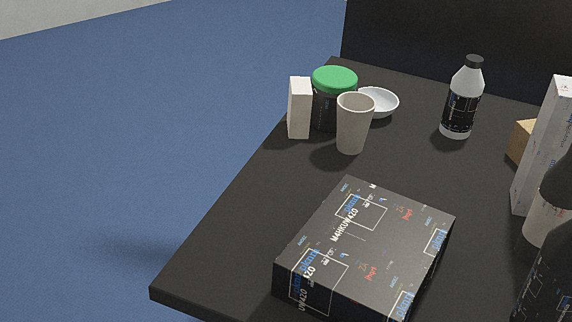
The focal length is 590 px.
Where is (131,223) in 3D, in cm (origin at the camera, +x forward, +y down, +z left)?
(196.8, 20.7, 51.2)

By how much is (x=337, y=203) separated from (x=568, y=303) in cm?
31.1

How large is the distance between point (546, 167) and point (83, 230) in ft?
4.931

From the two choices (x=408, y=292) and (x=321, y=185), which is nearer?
(x=408, y=292)

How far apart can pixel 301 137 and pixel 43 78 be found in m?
1.985

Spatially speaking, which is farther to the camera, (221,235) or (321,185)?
(321,185)

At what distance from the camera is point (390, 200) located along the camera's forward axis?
0.842 metres

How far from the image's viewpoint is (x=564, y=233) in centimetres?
65.7

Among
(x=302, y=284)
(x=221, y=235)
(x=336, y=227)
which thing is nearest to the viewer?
(x=302, y=284)

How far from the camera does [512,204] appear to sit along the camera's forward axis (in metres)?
0.941

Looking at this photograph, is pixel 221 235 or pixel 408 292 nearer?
pixel 408 292

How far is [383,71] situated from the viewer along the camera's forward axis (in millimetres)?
1277

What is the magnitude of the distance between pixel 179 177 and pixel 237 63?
89.9 cm

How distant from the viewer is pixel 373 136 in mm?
1079

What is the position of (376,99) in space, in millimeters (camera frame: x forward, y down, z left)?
(1159, -119, -177)

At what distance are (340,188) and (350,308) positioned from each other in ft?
0.669

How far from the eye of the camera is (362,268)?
0.736 meters

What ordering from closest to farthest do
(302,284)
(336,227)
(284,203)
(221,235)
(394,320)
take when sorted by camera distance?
(394,320)
(302,284)
(336,227)
(221,235)
(284,203)

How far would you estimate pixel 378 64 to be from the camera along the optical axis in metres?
1.413

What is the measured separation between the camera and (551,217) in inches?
30.89

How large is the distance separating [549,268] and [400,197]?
23.4cm

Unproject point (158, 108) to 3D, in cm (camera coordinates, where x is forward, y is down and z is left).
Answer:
(252.5, -22.4, 54.5)

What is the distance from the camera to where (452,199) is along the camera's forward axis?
952 millimetres
